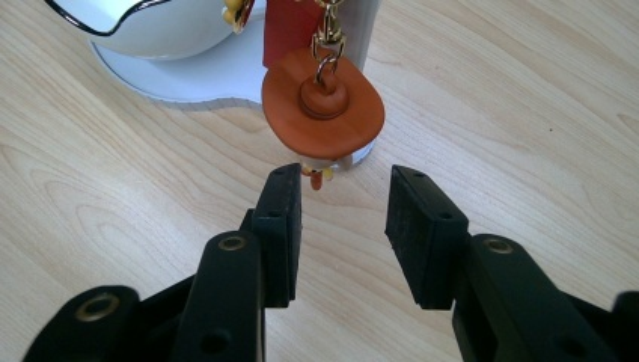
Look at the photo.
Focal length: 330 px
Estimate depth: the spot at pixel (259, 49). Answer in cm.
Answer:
It's about 23.6 centimeters away.
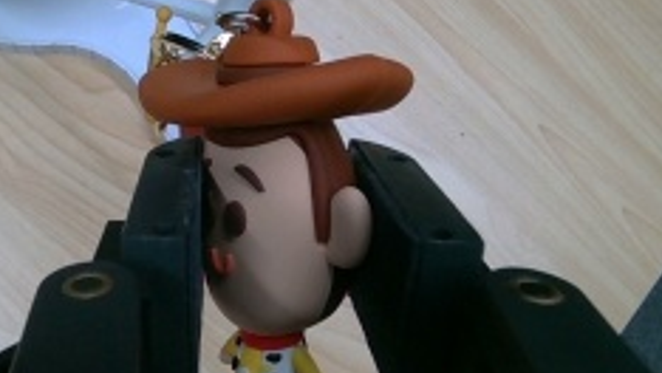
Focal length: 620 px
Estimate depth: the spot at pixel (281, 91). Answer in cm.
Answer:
It's about 8.8 centimeters away.
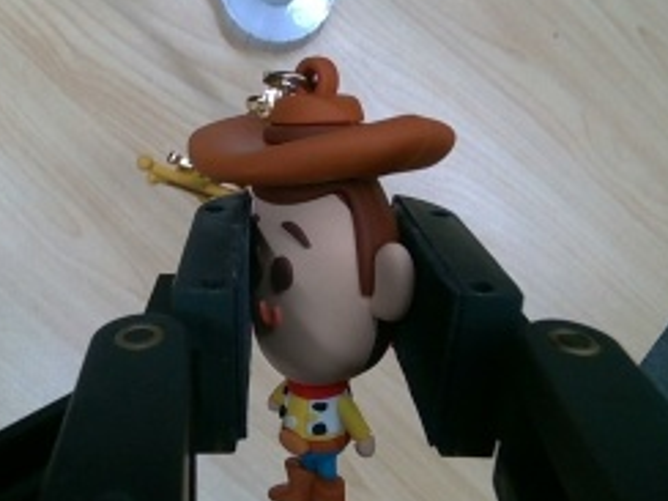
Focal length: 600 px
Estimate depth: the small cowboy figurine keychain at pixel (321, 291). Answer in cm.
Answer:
It's about 9.2 centimeters away.
